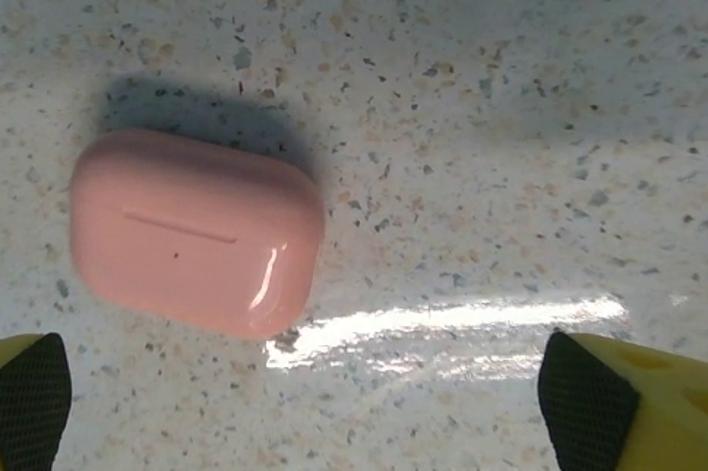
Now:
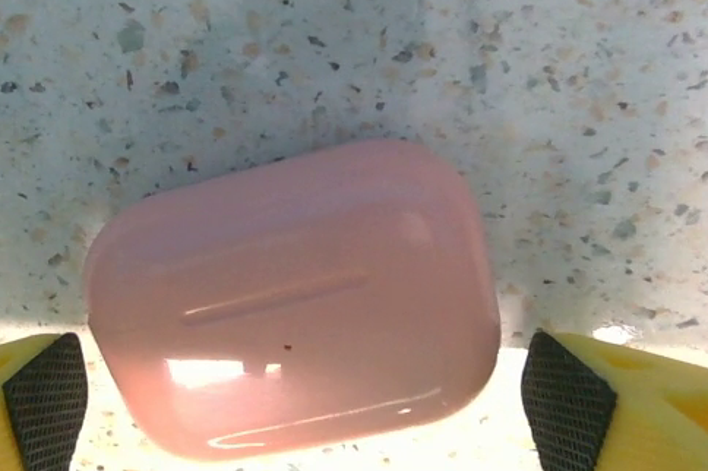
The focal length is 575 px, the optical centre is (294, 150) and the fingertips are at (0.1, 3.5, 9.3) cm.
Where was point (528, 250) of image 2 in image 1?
[525, 212]
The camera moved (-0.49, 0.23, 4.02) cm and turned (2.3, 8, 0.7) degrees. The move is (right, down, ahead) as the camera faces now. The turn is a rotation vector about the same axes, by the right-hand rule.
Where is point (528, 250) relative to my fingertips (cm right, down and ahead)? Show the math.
Same point in image 1: (525, 212)
Lens distortion: small
With the camera's turn undone = (525, 212) rotated by (-2.3, -8, -0.7) degrees = (438, 230)
Shift in x = 438 − 528 = -90 px
Pixels from centre = 438 − 294 = 144 px
Depth = (focal length × move right − pixels from centre × move ahead) / shift = (575 × (-0.49) − 144 × 4.02) / (-90) = (-281.75 − 578.88) / (-90) = -860.63 / (-90) = 9.6 cm
Right of the camera = (x − centre x) × depth / focal length = (528 − 294) × 9.6 / 575 = 3.9 cm
Down from the camera = (y − centre y) × depth / focal length = (250 − 150) × 9.6 / 575 = 1.7 cm
Offset = (right, down, depth) − fingertips = (3.9, 1.7, 9.6) − (0.1, 3.5, 9.3) = (3.8, -1.8, 0.3) cm
If I closed now, would that point be between the fingertips? maybe
